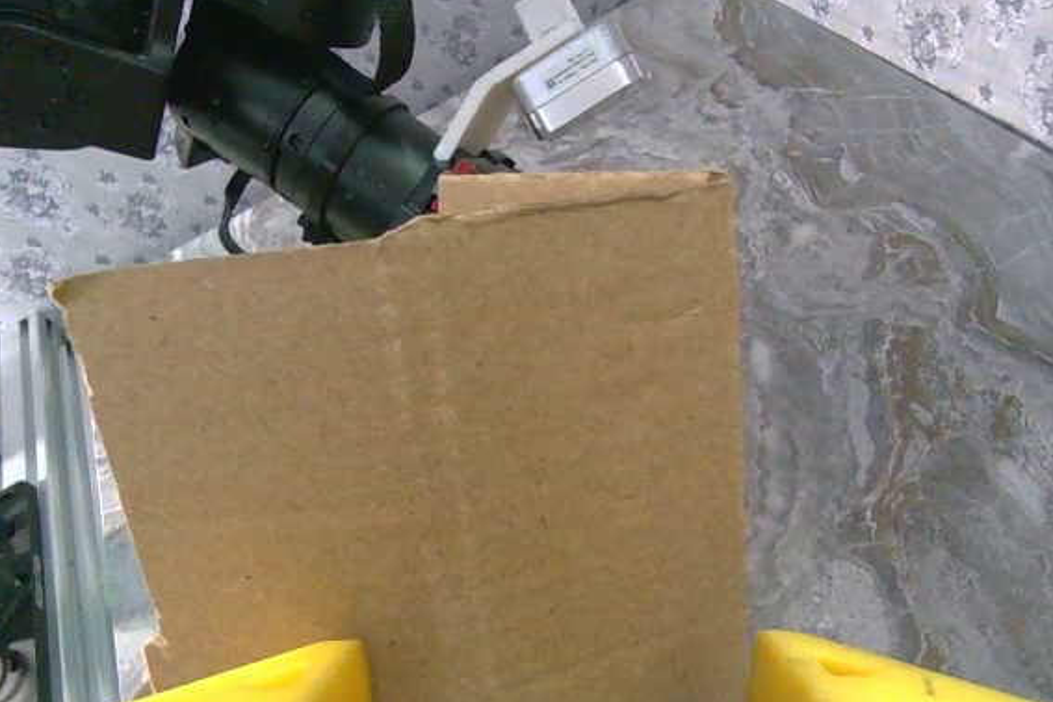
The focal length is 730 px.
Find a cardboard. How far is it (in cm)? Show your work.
Pixel: (444, 442)
Edge pixels: (133, 525), (741, 504)
Size in the image = √((741 − 133)² + (525 − 504)²) = 608 px
True size ≈ 7.6 cm
Distance = focal length × true size ÷ size in the image = 730 × 7.6 ÷ 608 = 9.1 cm
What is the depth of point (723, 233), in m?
0.086
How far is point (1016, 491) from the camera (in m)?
0.375
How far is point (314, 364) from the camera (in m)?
0.081
